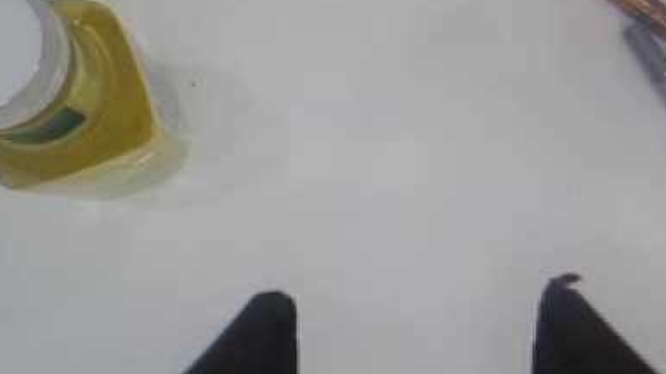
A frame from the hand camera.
Picture the gripper moving 80 mm forward the way it points: would its fingertips end up past the bottle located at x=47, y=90? Yes or no? no
Would the bottle have to shift to the right or to the left to be centred horizontally in the shot? right
